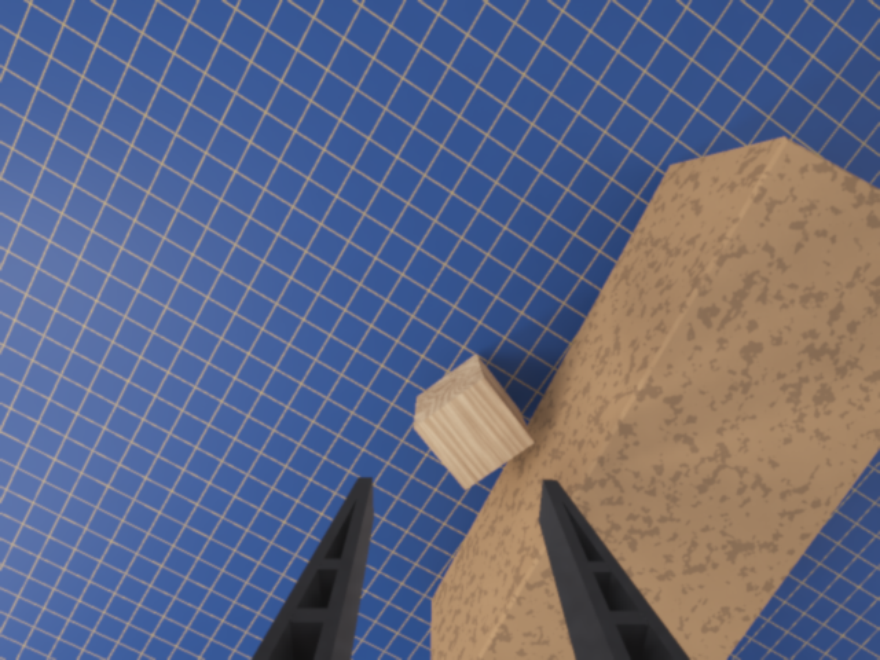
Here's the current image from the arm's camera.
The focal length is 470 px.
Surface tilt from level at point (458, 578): 90°
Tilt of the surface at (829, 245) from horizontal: 0°
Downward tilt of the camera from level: 77°
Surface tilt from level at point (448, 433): 0°
